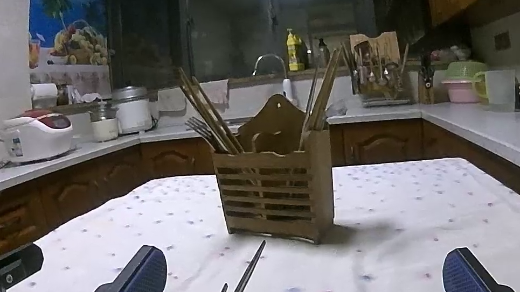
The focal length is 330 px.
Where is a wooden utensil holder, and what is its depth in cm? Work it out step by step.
Position in the image: (270, 194)
Endpoints: (222, 204), (332, 182)
Size in the image = sqrt((332 - 222)^2 + (204 - 182)^2) = 112 px
True size ≈ 15.4 cm
Distance = focal length * true size / size in the image = 330 * 15.4 / 112 = 45.4 cm
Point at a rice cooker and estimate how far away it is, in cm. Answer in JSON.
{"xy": [40, 134], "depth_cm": 103.5}
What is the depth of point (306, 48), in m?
2.005
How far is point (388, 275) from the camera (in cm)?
30.3
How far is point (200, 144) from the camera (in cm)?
156.3
